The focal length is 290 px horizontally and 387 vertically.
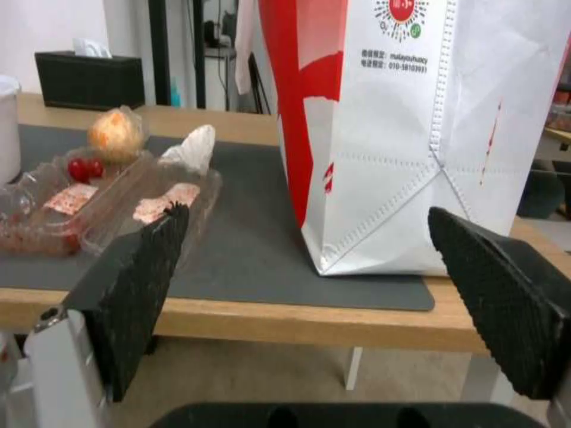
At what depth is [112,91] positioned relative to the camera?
2.370 ft

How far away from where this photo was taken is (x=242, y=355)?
3.987 ft

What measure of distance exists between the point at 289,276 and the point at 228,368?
3.245 feet

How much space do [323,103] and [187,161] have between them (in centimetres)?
28.8

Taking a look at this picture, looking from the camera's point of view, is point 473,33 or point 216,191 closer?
point 473,33

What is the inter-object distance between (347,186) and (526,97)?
0.172 m

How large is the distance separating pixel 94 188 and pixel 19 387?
0.383 metres

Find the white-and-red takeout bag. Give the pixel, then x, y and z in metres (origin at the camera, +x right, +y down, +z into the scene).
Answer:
(416,137), at (0.120, -0.051, 0.267)

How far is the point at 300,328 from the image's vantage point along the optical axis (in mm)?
273

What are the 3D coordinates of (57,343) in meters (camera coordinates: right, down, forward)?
(-0.052, 0.023, 0.065)

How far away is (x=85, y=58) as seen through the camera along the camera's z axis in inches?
27.85

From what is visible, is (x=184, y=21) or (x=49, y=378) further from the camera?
(x=184, y=21)

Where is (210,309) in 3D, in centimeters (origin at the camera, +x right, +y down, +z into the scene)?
(-7.1, 6.9, 26.8)

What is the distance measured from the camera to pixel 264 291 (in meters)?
0.288

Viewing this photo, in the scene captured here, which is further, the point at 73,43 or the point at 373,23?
the point at 73,43

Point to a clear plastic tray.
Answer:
(90,207)

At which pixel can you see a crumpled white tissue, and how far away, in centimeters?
(191, 148), 49.8 centimeters

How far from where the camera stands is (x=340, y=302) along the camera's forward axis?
0.938 feet

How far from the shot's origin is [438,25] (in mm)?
244

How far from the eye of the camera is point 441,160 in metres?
0.274
